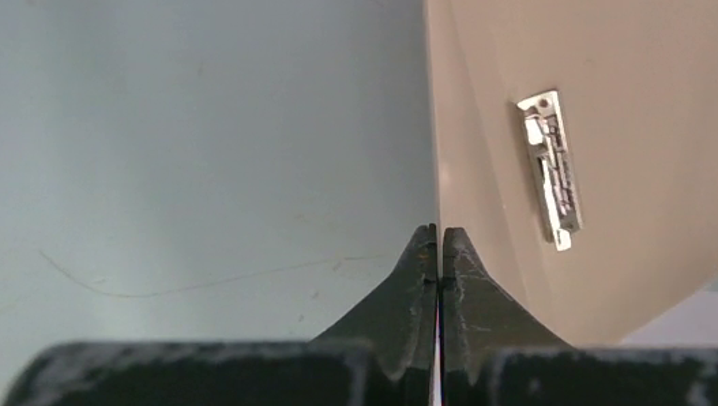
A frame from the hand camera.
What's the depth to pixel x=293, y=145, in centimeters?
Roughly 30.7 cm.

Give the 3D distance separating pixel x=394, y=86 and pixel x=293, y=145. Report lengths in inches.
Around 2.4 in.

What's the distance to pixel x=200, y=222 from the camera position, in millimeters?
It's 305 mm away.

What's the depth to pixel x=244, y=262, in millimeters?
Somewhere near 318 mm.

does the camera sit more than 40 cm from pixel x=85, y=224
no

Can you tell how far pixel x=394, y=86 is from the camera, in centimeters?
Estimated at 31.2 cm.

